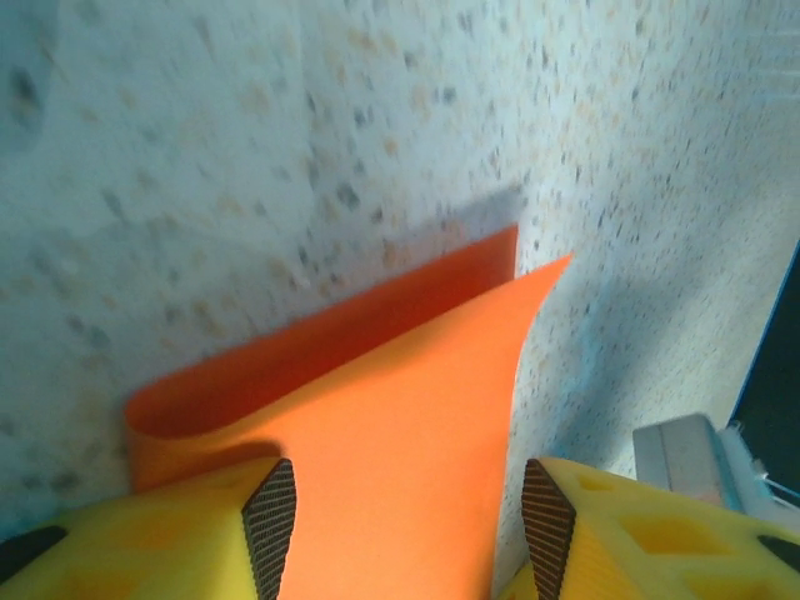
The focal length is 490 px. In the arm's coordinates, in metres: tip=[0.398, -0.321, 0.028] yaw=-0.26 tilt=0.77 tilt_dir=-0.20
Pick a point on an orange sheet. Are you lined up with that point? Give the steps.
Orange sheet: at (381, 394)
Spot straight below the gripper: (353, 436)
Offset right in the image: about 0.009 m
Offset up in the image: about 0.006 m
Image right, in the arm's axes = (cos(yaw), sin(yaw)) = (cos(-0.26), sin(-0.26)) = (0.966, -0.257)
Image up, in the arm's axes = (-sin(yaw), cos(yaw)) = (0.257, 0.966)
Move = offset right * image right + offset up * image up = 0.009 * (0.966, -0.257) + 0.006 * (0.257, 0.966) = (0.010, 0.003) m
Goal = tip + move = (0.398, -0.321) + (0.010, 0.003) = (0.408, -0.318) m
Length of the move = sqrt(0.010^2 + 0.003^2) = 0.010 m
Lined up (within 0.02 m)? 0.010 < 0.02, so yes
